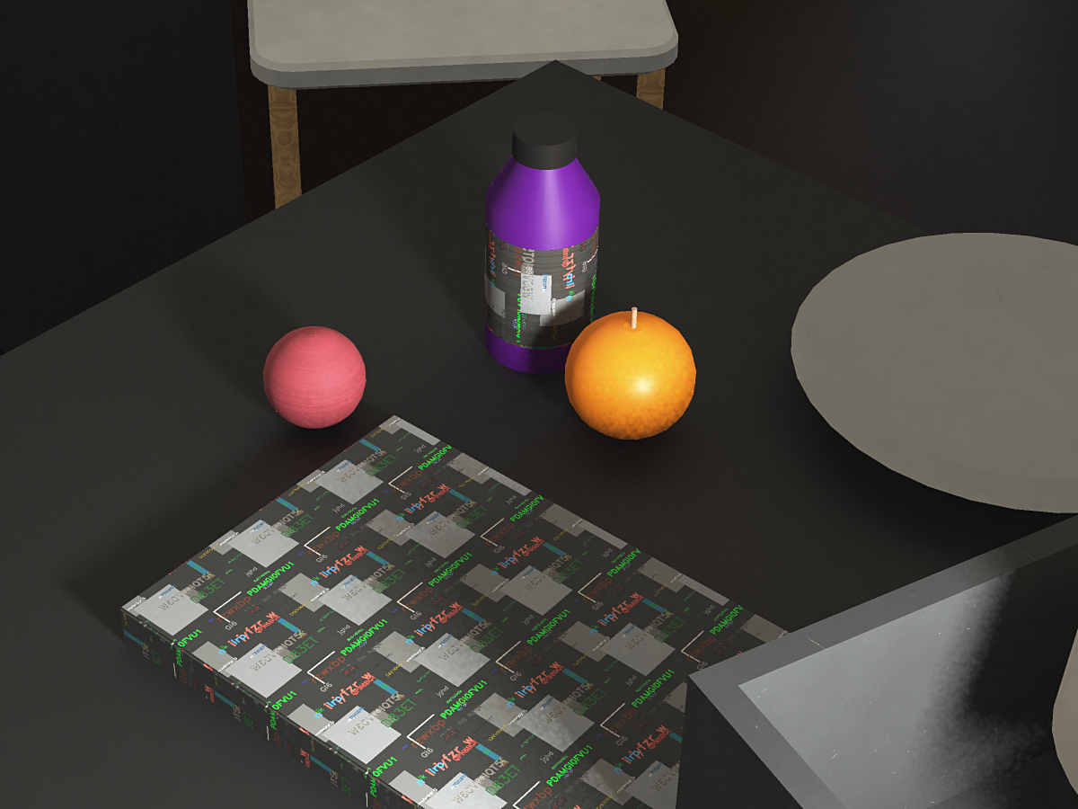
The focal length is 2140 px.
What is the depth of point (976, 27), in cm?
319.0
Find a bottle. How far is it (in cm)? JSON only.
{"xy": [540, 247], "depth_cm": 99.7}
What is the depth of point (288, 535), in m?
0.92
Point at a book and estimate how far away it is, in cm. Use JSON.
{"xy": [444, 636], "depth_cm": 87.1}
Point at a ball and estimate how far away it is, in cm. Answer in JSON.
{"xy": [314, 377], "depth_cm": 97.4}
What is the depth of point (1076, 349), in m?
1.06
